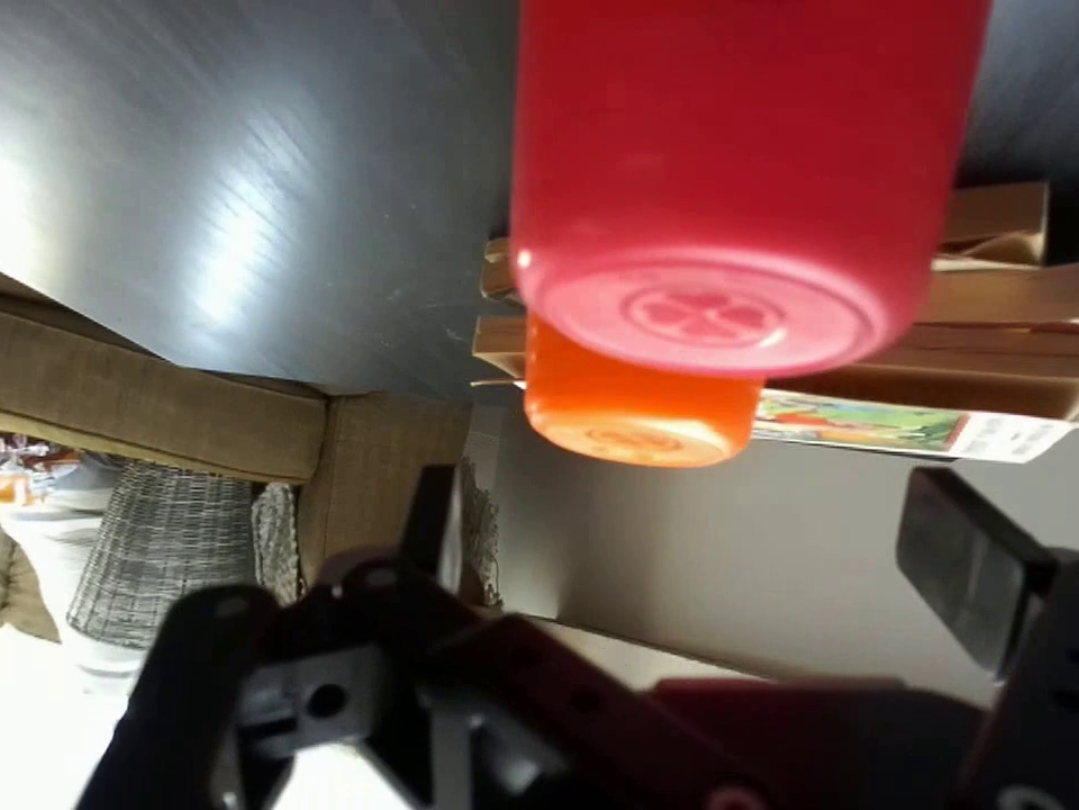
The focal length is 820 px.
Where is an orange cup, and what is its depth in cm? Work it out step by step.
Position in the image: (629, 414)
Opposite edges: (526, 375), (748, 440)
Size in pixels = √((748 − 526)² + (440 − 375)²) = 231 px
True size ≈ 5.6 cm
Depth = focal length × true size / size in pixels = 820 × 5.6 / 231 = 19.9 cm
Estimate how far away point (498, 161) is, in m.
0.255
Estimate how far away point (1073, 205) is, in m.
0.230
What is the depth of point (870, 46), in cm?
10.4
